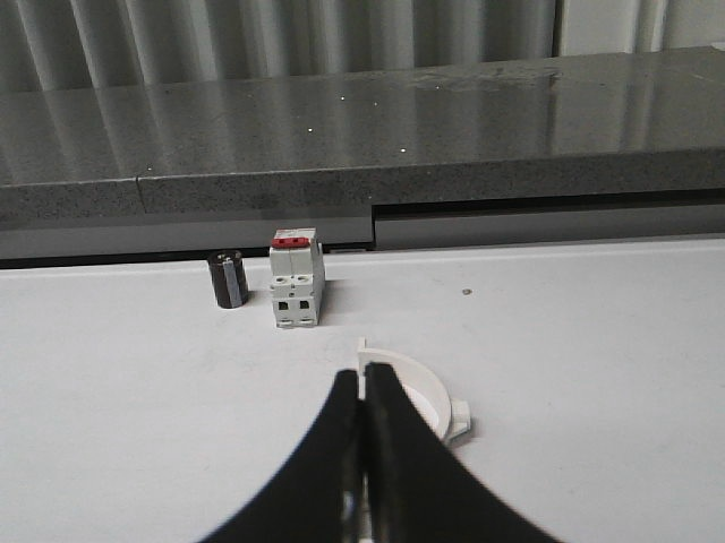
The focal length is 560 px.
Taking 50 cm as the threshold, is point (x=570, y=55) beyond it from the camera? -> Yes.
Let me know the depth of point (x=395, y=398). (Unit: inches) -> 3.9 in.
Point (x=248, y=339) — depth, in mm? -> 457 mm.
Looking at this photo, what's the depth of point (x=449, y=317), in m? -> 0.465 m.
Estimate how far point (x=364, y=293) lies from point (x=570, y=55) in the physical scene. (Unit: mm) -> 776 mm.
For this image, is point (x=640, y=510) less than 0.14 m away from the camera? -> No.
